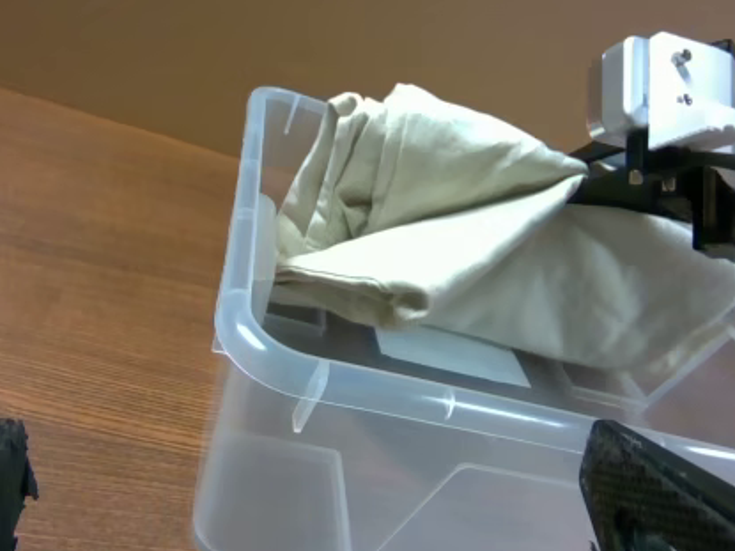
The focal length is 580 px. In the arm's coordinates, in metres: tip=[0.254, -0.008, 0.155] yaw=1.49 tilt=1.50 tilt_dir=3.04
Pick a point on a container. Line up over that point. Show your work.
Container: at (309, 493)
Where the gripper would land: below the picture
Error right in the picture ≈ 0.036 m
Error up in the picture ≈ 0.072 m
Picture right, in the arm's axes = (cos(yaw), sin(yaw)) = (cos(1.49), sin(1.49)) = (0.081, 0.997)
Picture up, in the arm's axes = (-sin(yaw), cos(yaw)) = (-0.997, 0.081)
Move = error right × picture right + error up × picture up = 0.036 × (0.081, 0.997) + 0.072 × (-0.997, 0.081) = (-0.069, 0.042) m
Goal = tip + move = (0.254, -0.008) + (-0.069, 0.042) = (0.185, 0.034) m
Length of the move = √((-0.069)² + 0.042²) = 0.081 m
Lined up before the move (within 0.02 m)? 0.081 ≥ 0.02, so no
